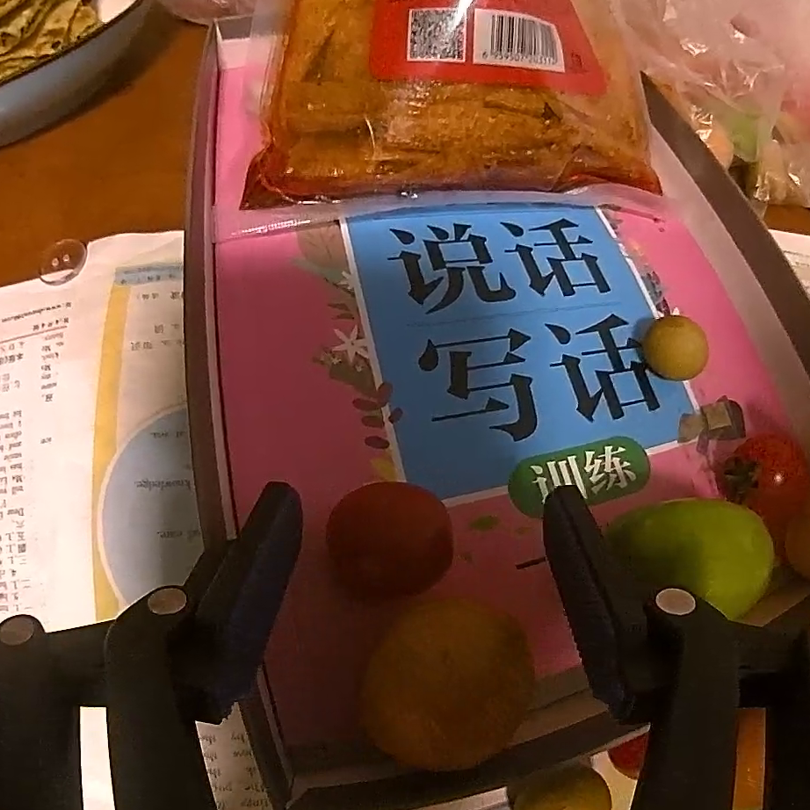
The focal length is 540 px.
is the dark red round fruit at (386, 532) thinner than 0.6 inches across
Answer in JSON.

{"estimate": false}

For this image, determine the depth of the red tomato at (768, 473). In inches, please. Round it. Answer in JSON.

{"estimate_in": 6}

